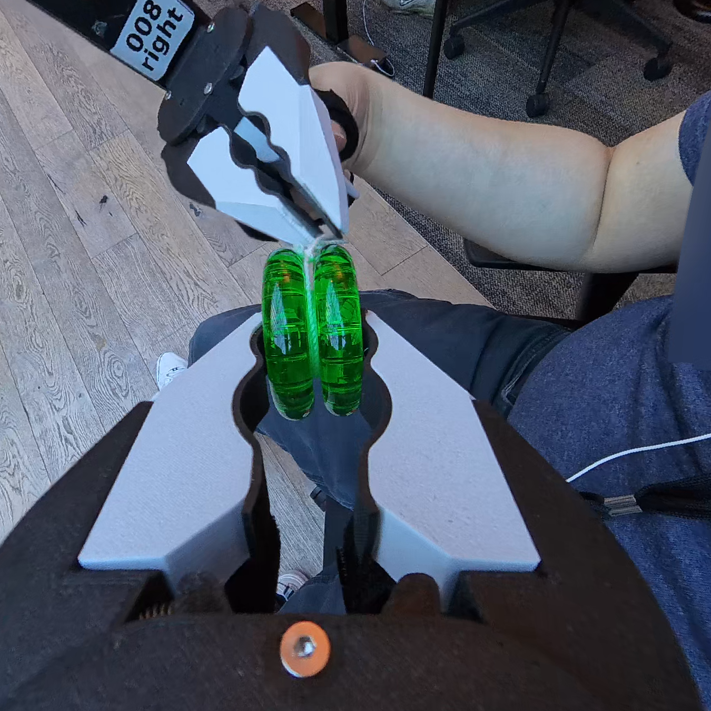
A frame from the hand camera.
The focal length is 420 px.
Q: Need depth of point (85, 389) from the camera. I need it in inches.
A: 42in
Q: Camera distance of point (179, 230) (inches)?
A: 50in
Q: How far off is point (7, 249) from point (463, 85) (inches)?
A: 63in
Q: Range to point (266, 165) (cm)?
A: 20cm
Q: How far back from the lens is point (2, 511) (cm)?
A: 96cm
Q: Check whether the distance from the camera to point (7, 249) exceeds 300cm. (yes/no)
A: No
